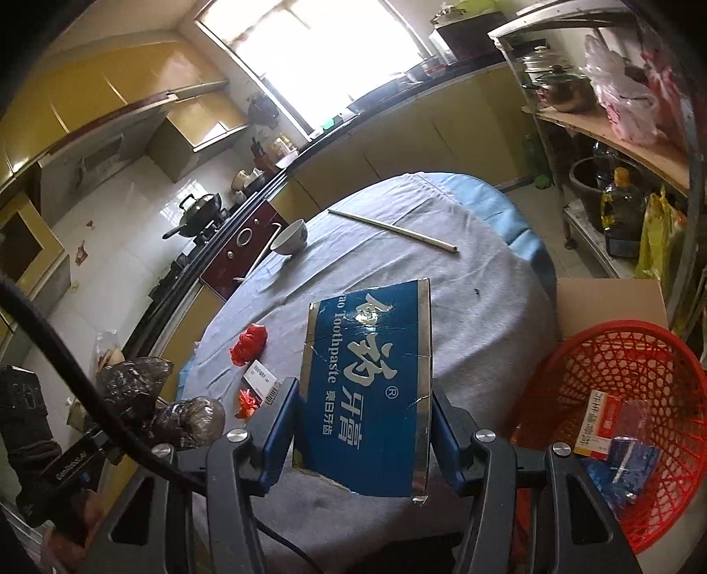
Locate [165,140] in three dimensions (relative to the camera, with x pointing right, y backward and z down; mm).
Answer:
(-1148, -1074, -1026)

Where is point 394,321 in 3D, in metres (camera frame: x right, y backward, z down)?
(0.015, -0.109, 0.004)

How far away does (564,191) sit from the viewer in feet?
2.351

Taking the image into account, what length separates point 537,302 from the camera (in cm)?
20.9

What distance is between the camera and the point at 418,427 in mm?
88

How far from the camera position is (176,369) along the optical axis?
0.669 meters

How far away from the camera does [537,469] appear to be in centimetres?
6.0

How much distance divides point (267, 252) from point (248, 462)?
44.62 inches

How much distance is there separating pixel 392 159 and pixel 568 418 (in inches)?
56.18

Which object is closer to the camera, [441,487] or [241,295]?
[441,487]

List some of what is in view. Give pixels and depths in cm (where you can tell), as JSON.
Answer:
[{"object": "red mesh basket", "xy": [627, 353]}, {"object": "flattened blue toothpaste box", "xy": [369, 389], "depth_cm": 9.9}, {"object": "cardboard box", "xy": [609, 300]}]

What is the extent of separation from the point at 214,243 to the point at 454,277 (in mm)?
917

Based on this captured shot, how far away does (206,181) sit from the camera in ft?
5.090

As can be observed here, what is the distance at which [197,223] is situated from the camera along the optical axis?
3.678 feet

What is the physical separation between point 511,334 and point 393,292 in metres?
0.149

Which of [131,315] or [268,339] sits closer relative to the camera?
[268,339]

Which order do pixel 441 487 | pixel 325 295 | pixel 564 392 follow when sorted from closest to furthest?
pixel 441 487, pixel 564 392, pixel 325 295

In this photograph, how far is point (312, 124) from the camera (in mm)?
1739
